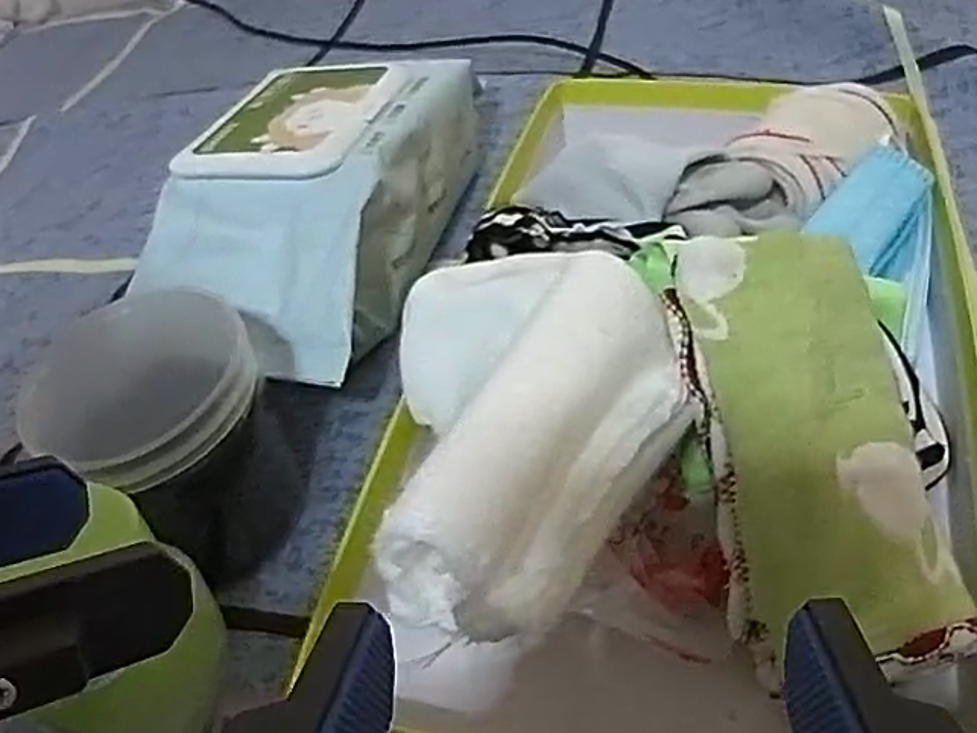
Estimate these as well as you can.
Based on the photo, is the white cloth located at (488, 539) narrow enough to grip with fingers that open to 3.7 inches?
Yes
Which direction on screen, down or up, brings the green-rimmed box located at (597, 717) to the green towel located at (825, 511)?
Up
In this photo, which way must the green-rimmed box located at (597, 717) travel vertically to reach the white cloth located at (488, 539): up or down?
Up
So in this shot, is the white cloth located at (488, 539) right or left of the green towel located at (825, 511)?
Left
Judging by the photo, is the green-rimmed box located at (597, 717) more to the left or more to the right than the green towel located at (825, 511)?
Left
